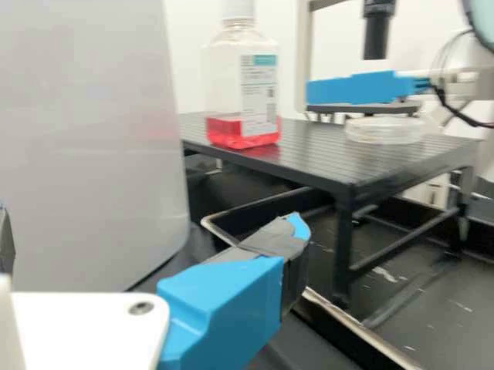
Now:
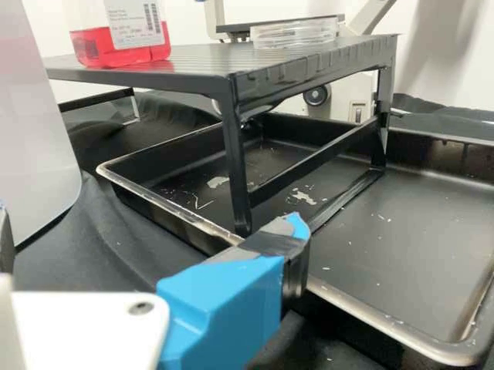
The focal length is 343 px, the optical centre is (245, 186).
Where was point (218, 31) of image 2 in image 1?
[308, 109]
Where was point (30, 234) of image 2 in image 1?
[146, 273]
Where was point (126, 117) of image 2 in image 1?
[208, 166]
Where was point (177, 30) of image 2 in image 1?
hidden
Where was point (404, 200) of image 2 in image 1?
[481, 291]
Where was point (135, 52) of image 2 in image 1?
[254, 138]
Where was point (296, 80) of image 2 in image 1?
[396, 184]
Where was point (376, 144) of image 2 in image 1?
[453, 230]
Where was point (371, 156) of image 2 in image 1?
[447, 240]
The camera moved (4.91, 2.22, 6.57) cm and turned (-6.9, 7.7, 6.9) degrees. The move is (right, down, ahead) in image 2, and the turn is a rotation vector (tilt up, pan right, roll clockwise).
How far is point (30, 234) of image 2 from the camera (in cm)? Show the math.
In image 1: (146, 273)
Lens distortion: small
With the camera's turn undone = (146, 273) rotated by (6.9, -7.7, -6.9) degrees = (106, 247)
Parallax in x = 106 - 30 = 76 px
Pixels from centre = 106 - 245 = -139 px
Depth = (focal length * move right - pixels from centre * move ahead) / parallax = (343 * 4.91 - (-139) * 6.57) / 76 = (1684.13 - (-913.23)) / 76 = 2597.36 / 76 = 34.2 cm
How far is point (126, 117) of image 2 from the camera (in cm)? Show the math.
In image 1: (208, 166)
Lens distortion: small
With the camera's turn undone = (208, 166) rotated by (6.9, -7.7, -6.9) degrees = (155, 131)
Parallax in x = 155 - 126 = 29 px
Pixels from centre = 155 - 245 = -90 px
Depth = (focal length * move right - pixels from centre * move ahead) / parallax = (343 * 4.91 - (-90) * 6.57) / 29 = (1684.13 - (-591.3)) / 29 = 2275.43 / 29 = 78.5 cm
